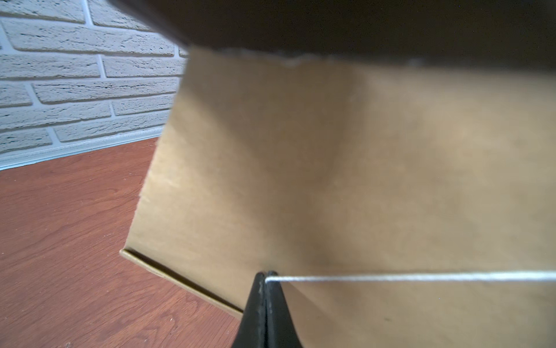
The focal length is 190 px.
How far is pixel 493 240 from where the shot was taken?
0.063m

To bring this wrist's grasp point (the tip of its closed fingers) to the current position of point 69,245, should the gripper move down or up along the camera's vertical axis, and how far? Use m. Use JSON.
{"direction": "down", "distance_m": 0.054}

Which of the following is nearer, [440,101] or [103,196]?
[440,101]

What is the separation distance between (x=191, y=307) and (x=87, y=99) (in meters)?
0.435

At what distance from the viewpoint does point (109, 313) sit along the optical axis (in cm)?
25.7

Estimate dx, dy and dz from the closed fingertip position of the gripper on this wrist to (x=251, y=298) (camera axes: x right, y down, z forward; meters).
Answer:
(-0.007, -0.006, -0.022)

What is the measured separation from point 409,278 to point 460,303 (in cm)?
2.3

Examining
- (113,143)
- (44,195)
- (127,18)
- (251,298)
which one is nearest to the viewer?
(251,298)

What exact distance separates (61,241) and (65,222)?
0.103ft

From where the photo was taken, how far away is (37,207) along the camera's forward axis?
0.310 meters

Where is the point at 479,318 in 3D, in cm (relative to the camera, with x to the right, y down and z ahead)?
(8.8, 5.7, 8.1)

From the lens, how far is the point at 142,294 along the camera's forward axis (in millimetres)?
281

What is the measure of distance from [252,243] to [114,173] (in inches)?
16.59

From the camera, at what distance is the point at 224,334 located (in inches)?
10.99

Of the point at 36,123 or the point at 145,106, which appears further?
the point at 145,106

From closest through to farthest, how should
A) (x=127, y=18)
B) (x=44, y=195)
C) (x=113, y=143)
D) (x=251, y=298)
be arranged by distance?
1. (x=251, y=298)
2. (x=44, y=195)
3. (x=127, y=18)
4. (x=113, y=143)

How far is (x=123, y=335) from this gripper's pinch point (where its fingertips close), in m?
0.280

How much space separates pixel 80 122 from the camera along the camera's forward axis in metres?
0.423

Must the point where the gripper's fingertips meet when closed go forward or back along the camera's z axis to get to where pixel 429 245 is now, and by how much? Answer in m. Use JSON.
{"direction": "back", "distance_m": 0.025}

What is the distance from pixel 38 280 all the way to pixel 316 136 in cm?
40.1

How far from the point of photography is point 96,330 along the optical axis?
0.244 metres

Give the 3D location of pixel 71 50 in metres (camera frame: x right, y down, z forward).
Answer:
(-0.346, -0.197, 0.342)

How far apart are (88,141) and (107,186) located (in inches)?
6.63

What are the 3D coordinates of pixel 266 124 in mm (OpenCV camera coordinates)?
(-1, -14, 63)

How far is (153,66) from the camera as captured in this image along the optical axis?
0.448 metres

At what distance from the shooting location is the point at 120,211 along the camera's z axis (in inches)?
13.57

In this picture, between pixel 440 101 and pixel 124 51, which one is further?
pixel 124 51
